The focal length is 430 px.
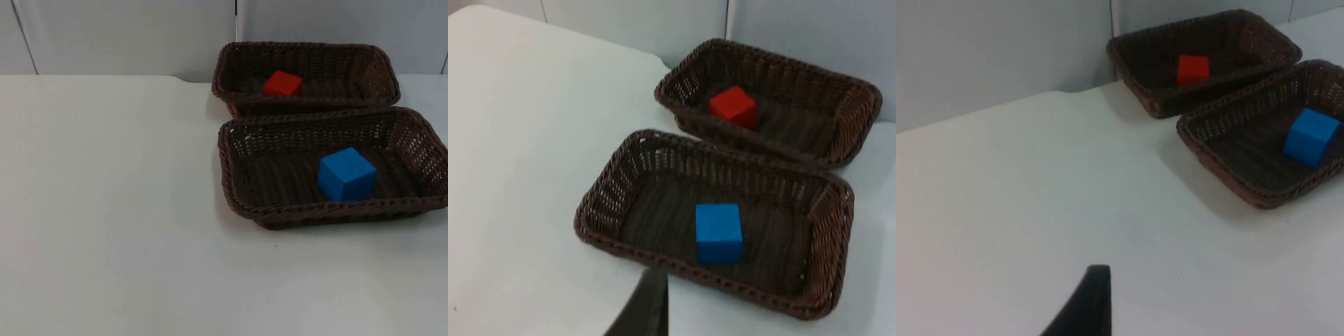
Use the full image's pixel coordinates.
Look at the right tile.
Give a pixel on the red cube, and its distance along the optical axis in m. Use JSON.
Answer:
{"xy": [1192, 68], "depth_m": 0.682}

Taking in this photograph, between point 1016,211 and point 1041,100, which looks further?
point 1041,100

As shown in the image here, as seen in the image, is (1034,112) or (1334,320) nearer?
(1334,320)

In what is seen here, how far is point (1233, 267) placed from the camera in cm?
50.4

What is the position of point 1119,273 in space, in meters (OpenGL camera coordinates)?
(-0.004, -0.114, -0.504)

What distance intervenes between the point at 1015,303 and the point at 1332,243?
1.247 ft

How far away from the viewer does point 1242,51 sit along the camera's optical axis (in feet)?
2.609

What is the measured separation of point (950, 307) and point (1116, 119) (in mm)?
374

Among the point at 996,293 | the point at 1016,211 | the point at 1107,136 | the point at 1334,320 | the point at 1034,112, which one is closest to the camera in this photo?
the point at 1334,320

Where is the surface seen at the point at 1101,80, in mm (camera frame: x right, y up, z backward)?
(-40, 180, -808)

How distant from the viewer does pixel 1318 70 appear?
67.8 centimetres

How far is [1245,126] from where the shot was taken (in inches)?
25.80

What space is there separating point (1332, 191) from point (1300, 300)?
17.8 cm

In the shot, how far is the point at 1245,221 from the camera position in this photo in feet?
1.801

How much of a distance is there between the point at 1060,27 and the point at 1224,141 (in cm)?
32.4

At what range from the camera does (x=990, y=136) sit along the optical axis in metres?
0.690

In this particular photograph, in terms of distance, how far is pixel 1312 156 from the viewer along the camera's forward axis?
58.4cm

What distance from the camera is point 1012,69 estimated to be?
716 mm
